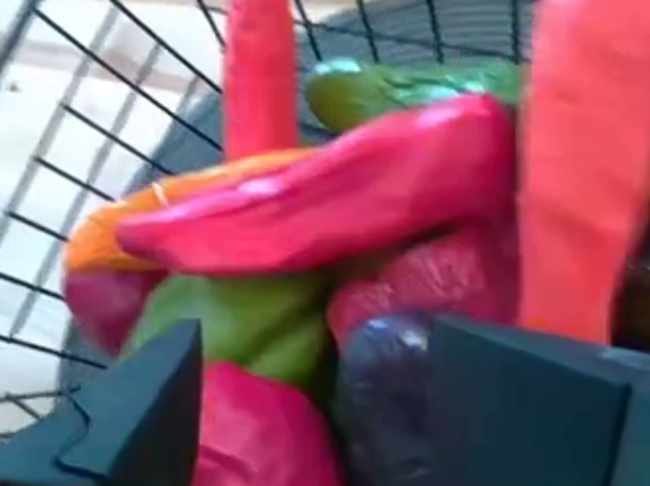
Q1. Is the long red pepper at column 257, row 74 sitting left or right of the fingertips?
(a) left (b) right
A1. a

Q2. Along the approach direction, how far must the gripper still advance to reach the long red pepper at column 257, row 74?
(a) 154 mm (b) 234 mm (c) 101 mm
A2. a

